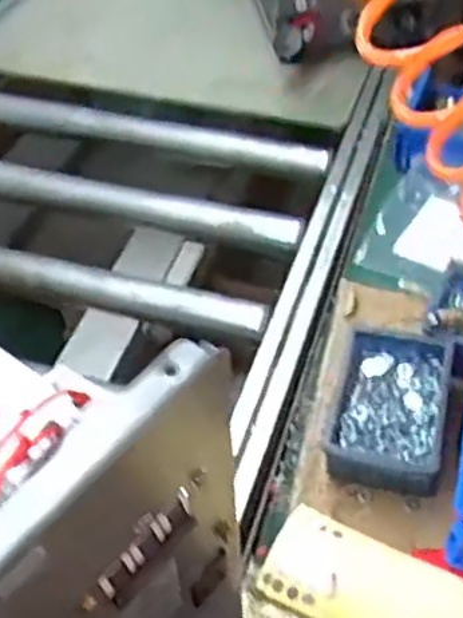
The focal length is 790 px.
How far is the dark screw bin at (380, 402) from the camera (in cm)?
69.6
